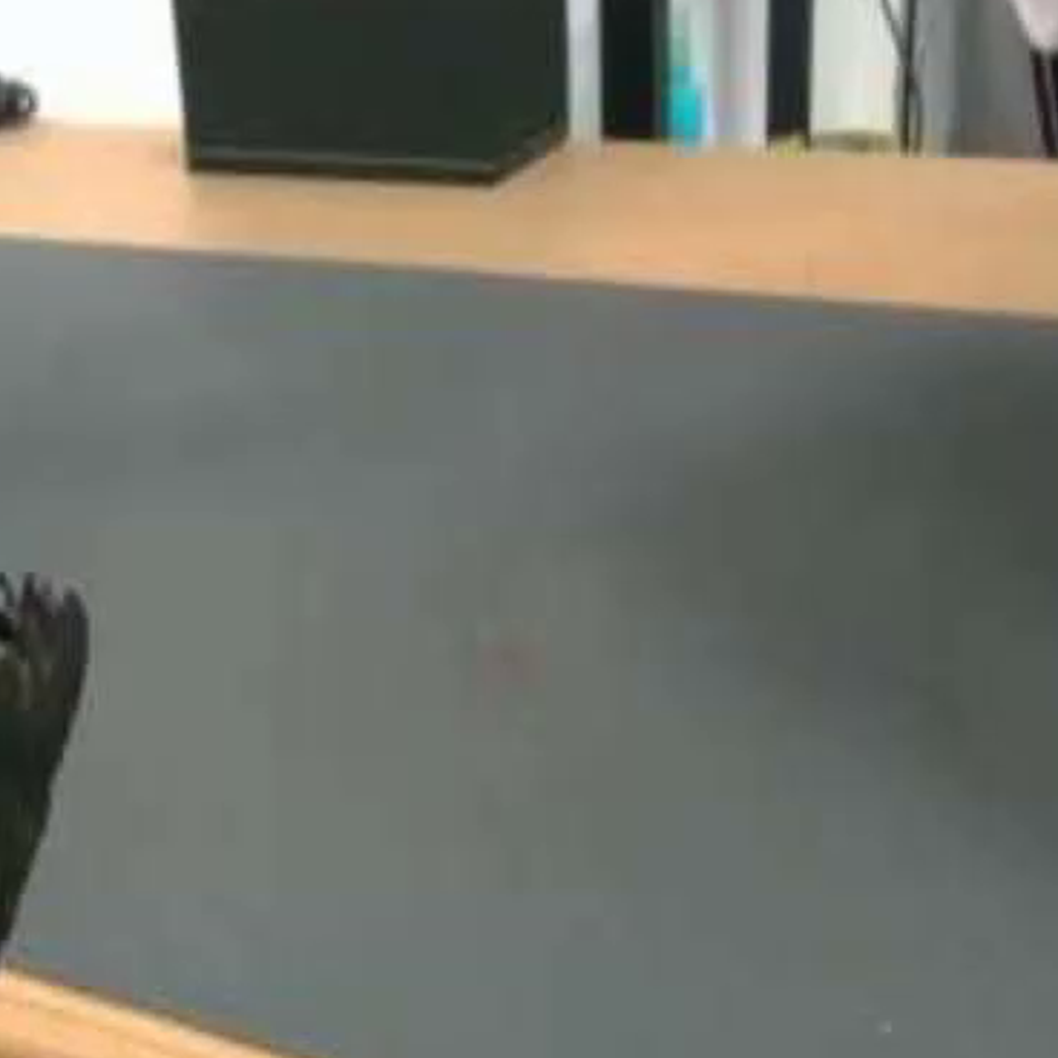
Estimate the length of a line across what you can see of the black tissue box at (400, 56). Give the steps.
Actual size ≈ 22.4 cm
Edge pixels: (179, 64), (564, 51)
Apparent size = √((564 - 179)² + (64 - 51)²) = 385 px
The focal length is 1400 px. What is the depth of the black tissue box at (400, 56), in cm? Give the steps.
Distance from the camera = focal length · actual size / apparent size = 1400 · 22.4 / 385 = 81.5 cm
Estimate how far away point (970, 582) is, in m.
0.39
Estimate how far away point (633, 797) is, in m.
0.33
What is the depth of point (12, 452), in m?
0.50
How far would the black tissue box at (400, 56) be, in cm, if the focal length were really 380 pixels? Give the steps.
Distance from the camera = focal length · actual size / apparent size = 380 · 22.4 / 385 = 22.1 cm
